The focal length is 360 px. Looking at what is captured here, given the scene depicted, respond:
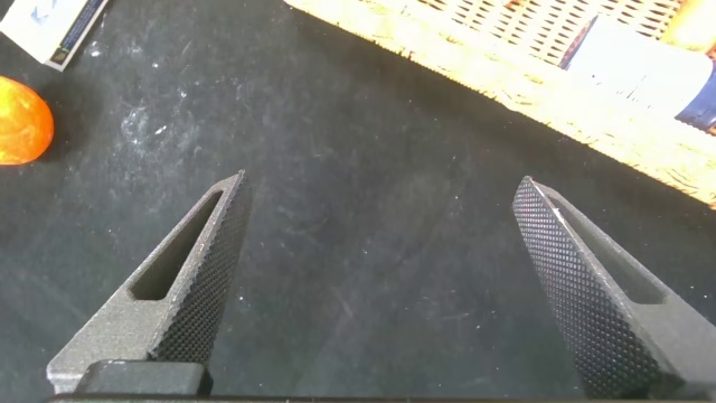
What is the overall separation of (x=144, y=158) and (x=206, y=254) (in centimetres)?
26.8

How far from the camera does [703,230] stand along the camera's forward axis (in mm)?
234

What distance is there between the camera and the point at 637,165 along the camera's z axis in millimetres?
235

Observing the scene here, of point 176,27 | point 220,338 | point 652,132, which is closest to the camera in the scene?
point 652,132

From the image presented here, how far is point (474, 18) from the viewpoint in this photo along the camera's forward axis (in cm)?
26.1

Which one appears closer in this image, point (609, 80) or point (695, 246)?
point (609, 80)

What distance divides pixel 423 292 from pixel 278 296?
112mm

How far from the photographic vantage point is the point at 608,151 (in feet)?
0.789

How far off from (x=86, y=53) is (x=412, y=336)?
0.375 meters

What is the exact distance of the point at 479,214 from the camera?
0.259 meters

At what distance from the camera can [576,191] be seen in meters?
0.248

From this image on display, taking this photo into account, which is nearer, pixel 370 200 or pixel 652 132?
pixel 652 132

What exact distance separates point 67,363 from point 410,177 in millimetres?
229

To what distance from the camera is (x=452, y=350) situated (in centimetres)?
25.8

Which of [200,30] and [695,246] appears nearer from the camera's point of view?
[695,246]

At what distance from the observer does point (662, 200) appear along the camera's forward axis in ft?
0.783

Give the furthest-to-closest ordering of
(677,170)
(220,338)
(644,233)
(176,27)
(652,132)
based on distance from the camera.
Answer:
1. (176,27)
2. (220,338)
3. (644,233)
4. (677,170)
5. (652,132)

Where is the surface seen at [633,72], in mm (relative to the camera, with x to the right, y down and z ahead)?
(152, -73, 196)

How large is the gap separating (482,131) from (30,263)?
0.403 metres

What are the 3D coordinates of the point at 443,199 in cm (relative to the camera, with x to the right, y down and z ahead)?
(6.4, -0.4, 26.4)

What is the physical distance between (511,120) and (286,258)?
196 mm

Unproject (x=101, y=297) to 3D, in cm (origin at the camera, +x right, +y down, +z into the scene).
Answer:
(-21.9, 7.9, 31.0)

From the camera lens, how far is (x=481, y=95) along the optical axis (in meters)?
0.263
